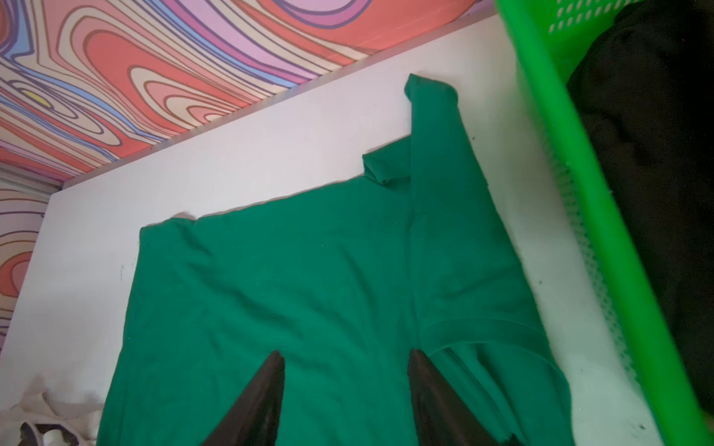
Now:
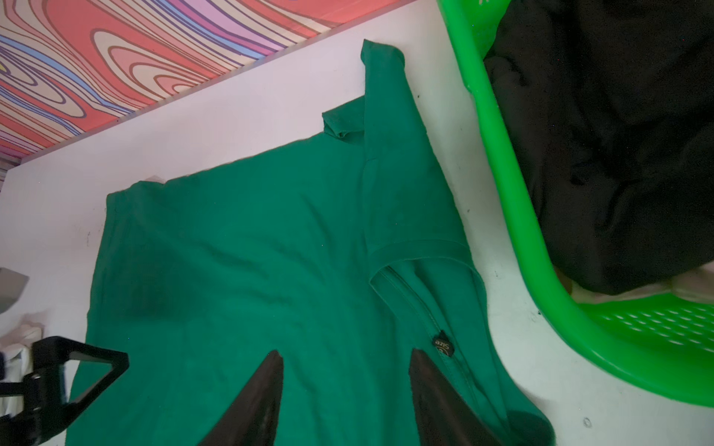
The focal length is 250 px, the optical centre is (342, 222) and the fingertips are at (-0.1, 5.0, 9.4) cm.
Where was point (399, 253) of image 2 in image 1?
[459, 332]
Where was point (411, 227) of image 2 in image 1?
[472, 302]
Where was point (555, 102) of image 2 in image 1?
[684, 181]
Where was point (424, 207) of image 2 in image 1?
[487, 278]
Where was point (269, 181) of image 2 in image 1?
[304, 227]
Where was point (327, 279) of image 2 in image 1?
[370, 349]
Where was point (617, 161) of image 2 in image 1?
out of view
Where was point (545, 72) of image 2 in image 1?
[670, 142]
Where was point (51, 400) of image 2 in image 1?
out of view
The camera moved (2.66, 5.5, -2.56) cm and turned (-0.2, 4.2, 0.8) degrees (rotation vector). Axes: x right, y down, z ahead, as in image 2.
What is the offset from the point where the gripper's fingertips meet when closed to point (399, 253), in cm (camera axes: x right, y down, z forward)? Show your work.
In image 1: (459, 332)
Lens distortion: small
With the camera's turn undone = (459, 332) rotated by (0.2, -4.2, -0.8) degrees = (439, 326)
Parallax in y = 326 - 253 = 73 px
Pixels from centre = 326 - 222 = 104 px
Depth = (focal length * move down - pixels from centre * move ahead) / parallax = (250 * 5.5 - 104 * (-2.56)) / 73 = (1375 - (-266.24)) / 73 = 1641.24 / 73 = 22.5 cm
Right of the camera: about 5.2 cm
Down from the camera: about 2.6 cm
Offset = (right, down, depth) - fingertips = (5.2, 2.6, 22.5) - (-0.1, 5.0, 9.4) = (5.3, -2.4, 13.1) cm
If I closed now, would that point be between the fingertips? no
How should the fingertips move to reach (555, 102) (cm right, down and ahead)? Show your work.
In image 1: (684, 181)
Lens distortion: small
With the camera's turn undone = (684, 181) rotated by (0.2, -4.2, -0.8) degrees = (636, 180)
Parallax in x = 636 - 555 = 81 px
Pixels from centre = 636 - 342 = 294 px
Depth = (focal length * move right - pixels from centre * move ahead) / parallax = (250 * 2.66 - 294 * (-2.56)) / 81 = (665 - (-752.64)) / 81 = 1417.64 / 81 = 17.5 cm
Right of the camera: about 14.9 cm
Down from the camera: about -7.9 cm
Offset = (right, down, depth) - fingertips = (14.9, -7.9, 17.5) - (-0.1, 5.0, 9.4) = (15.0, -12.9, 8.1) cm
If I closed now, would that point be between the fingertips? no
